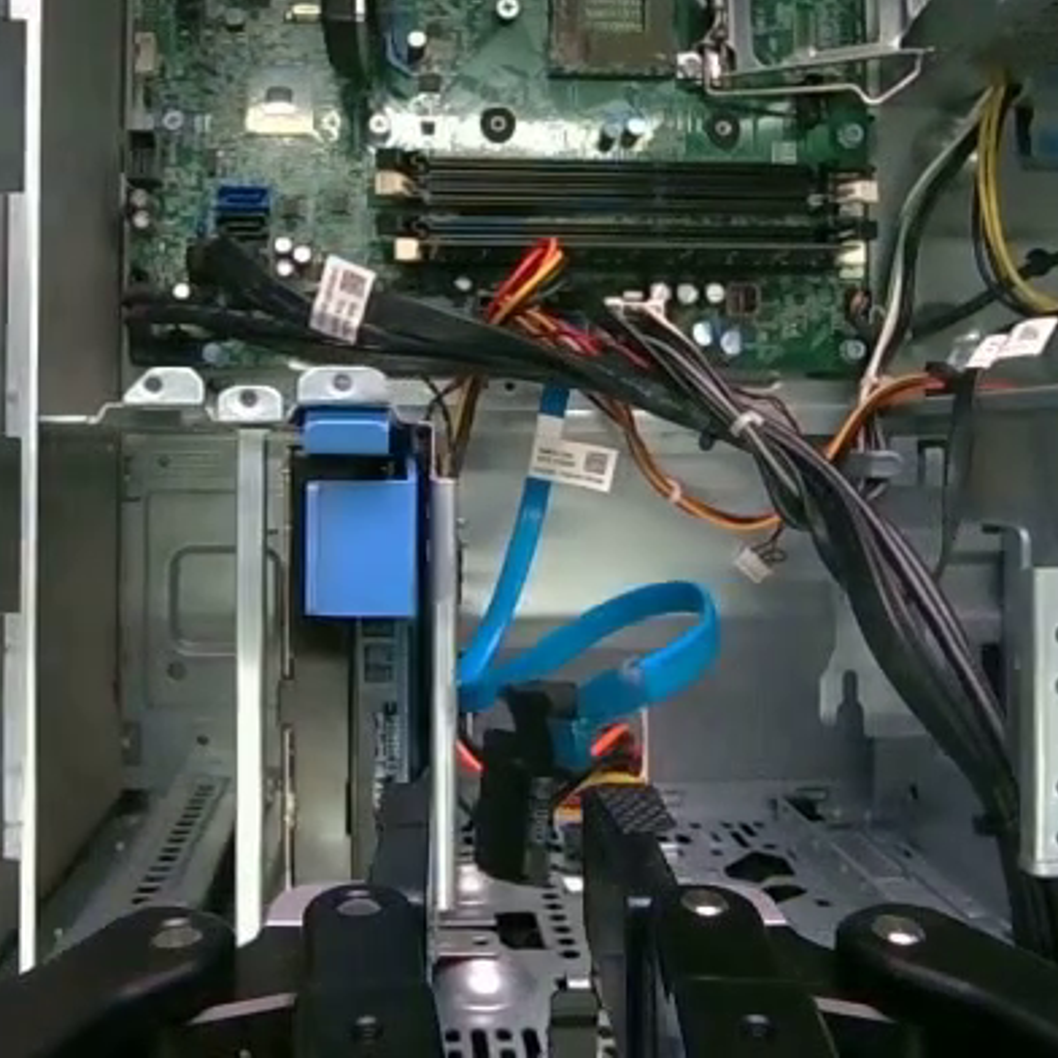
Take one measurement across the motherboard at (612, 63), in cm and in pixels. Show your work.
Physical span ≈ 24.6 cm
Endpoints: (132, 52), (898, 70)
Span in pixels = √((898 − 132)² + (70 − 52)²) = 766 px
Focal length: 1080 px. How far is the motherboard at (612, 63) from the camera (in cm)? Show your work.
Distance from the camera = focal length × physical span / span in pixels = 1080 × 24.6 / 766 = 34.7 cm
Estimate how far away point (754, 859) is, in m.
0.324
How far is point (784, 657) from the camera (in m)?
0.370
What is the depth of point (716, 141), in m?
0.356
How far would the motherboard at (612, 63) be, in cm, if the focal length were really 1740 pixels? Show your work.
Distance from the camera = focal length × physical span / span in pixels = 1740 × 24.6 / 766 = 55.9 cm
